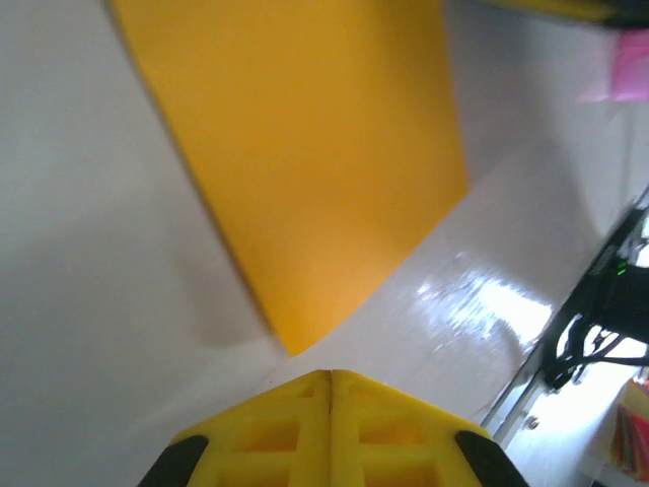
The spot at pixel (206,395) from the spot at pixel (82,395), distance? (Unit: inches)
Roughly 1.2 inches in a straight line.
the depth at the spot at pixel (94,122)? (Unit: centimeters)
Approximately 7.2 centimeters.
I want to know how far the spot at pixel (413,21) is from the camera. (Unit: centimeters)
Roughly 11.9 centimeters.
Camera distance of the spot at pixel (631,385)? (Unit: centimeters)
It's about 62.7 centimeters away.
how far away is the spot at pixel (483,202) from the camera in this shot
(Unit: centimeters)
It's 17.6 centimeters away.
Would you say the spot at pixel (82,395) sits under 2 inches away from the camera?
no
